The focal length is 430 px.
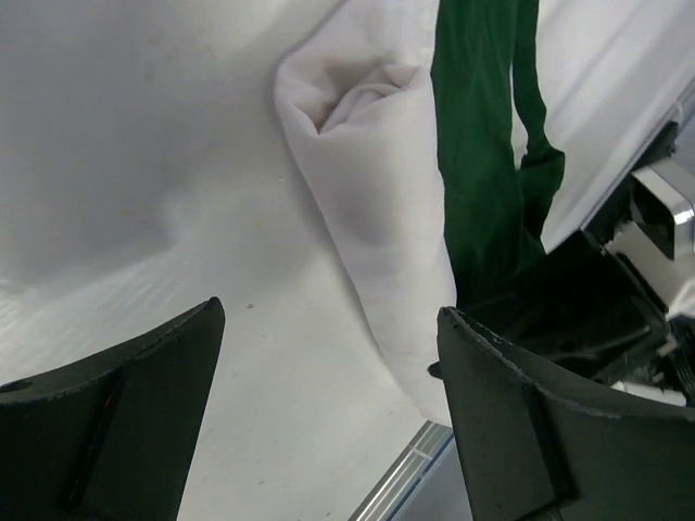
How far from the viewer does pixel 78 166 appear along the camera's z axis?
135 mm

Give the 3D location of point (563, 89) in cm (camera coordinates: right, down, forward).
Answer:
(16.3, -13.1, 31.6)

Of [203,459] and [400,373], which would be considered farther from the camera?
[400,373]

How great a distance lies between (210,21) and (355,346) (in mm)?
204

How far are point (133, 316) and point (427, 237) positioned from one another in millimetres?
138

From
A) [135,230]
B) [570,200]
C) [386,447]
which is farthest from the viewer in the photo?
[570,200]

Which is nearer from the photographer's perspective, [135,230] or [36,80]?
[36,80]

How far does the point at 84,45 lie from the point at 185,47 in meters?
0.03

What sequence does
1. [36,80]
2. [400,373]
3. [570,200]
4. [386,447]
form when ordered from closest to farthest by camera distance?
[36,80] → [400,373] → [386,447] → [570,200]

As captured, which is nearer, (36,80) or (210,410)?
(36,80)

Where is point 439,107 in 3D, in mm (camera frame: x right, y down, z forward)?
(51, -84, 229)

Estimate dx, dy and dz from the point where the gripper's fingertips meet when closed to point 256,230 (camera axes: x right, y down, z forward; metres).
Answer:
(-0.034, -0.032, 0.042)

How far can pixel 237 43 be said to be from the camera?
15.1 cm

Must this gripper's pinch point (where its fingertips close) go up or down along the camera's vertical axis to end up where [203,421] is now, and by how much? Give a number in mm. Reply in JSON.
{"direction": "down", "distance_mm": 65}

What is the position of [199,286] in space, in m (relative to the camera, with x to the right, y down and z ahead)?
(-0.064, 0.010, 0.184)

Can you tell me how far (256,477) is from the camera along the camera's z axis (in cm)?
27.4

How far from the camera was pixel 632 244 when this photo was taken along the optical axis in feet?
0.83

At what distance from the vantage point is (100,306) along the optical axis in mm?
159

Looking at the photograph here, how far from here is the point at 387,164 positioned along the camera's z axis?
176mm

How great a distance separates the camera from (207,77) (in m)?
0.15

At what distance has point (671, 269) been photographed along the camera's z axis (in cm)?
23.0

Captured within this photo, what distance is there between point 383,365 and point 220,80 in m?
0.23

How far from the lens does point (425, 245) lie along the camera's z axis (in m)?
0.21

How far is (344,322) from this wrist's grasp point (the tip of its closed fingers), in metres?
0.12

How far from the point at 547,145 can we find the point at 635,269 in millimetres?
124

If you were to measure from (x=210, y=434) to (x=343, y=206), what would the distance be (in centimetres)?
14.3

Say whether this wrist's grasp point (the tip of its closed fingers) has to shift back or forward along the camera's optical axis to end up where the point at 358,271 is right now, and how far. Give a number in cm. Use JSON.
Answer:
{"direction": "forward", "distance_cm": 7.8}
